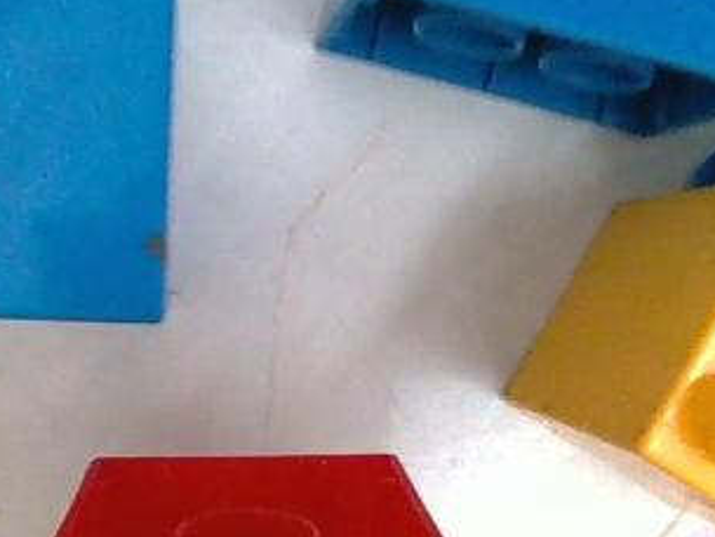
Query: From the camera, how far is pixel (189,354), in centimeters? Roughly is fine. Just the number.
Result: 12
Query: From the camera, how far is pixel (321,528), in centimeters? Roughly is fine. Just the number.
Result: 7
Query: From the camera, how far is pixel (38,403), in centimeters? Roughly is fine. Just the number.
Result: 12
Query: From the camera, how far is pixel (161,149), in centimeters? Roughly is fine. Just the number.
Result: 9
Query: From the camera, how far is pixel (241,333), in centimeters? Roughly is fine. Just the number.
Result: 12
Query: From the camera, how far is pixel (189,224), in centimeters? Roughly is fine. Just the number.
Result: 12
